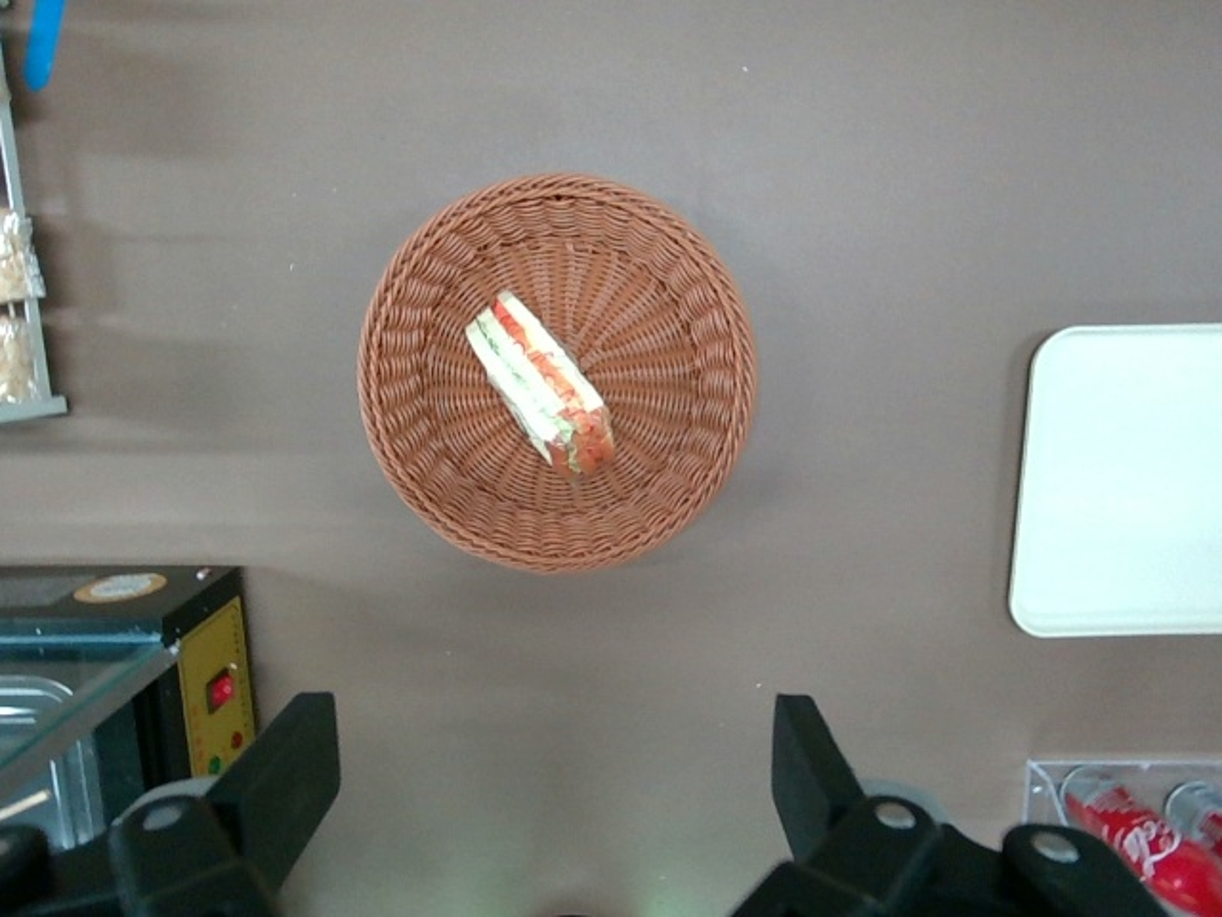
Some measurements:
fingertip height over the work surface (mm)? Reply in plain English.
The fingertips are 452 millimeters off the work surface.
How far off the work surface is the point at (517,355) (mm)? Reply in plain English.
The point at (517,355) is 76 millimeters above the work surface.
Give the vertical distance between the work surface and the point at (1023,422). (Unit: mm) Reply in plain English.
The point at (1023,422) is 0 millimeters above the work surface.
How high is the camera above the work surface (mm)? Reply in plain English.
The lens's height over the work surface is 603 millimeters.
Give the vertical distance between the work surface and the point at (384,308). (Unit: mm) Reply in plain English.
The point at (384,308) is 58 millimeters above the work surface.
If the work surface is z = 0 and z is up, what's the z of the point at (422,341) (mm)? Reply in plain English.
The point at (422,341) is 16 millimeters above the work surface.
